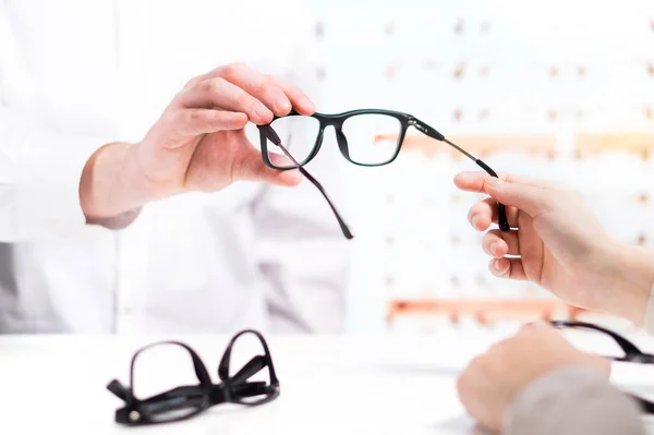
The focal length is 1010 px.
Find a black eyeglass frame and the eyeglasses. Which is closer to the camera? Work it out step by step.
Black eyeglass frame: at (344, 148), depth ≈ 83.3 cm
Eyeglasses: at (359, 148), depth ≈ 98.4 cm
Comparison: 83.3 < 98.4
Closer to the camera: black eyeglass frame
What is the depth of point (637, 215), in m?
1.121
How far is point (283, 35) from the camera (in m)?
1.124
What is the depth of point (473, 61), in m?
1.110
